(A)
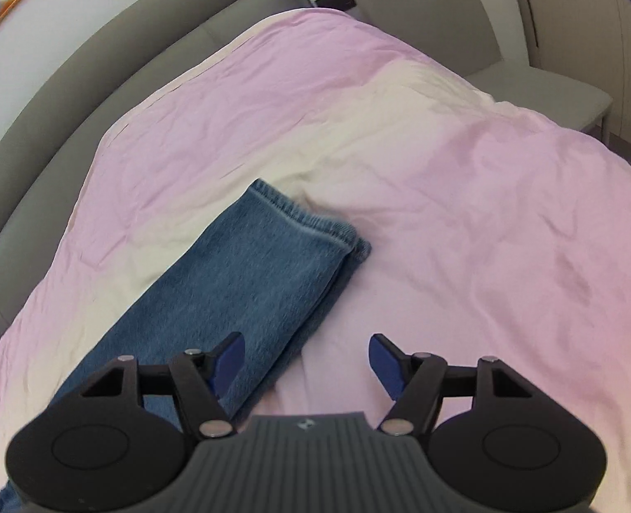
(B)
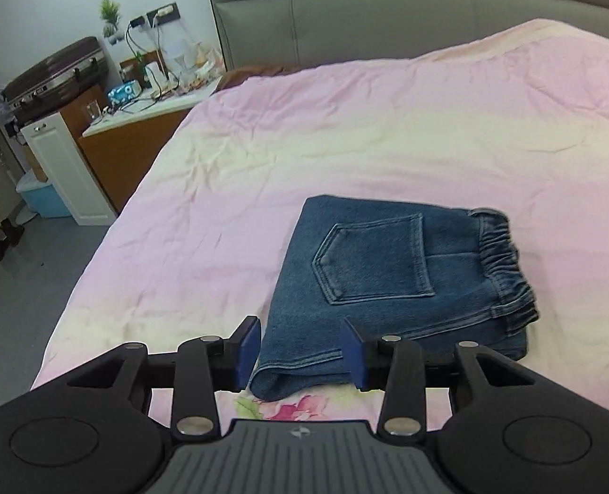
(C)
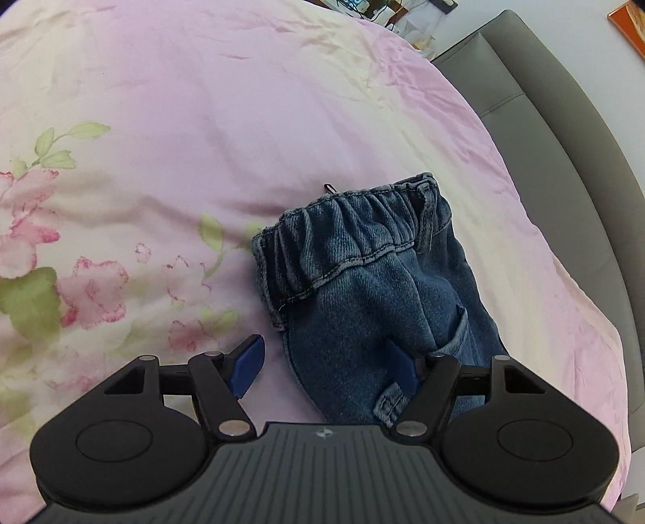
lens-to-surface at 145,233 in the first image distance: 16 inches
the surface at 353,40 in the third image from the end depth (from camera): 17 inches
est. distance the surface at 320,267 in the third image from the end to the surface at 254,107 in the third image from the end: 13 inches
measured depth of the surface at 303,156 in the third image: 10 inches
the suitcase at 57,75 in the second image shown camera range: 45 inches
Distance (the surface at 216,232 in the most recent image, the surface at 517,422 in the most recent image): 7 inches
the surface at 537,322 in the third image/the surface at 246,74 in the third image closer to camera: the surface at 246,74 in the third image
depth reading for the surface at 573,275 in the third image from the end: 6 inches
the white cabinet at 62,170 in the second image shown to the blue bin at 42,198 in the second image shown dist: 22 inches
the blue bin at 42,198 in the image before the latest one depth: 71 inches
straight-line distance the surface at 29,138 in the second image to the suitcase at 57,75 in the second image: 16 inches
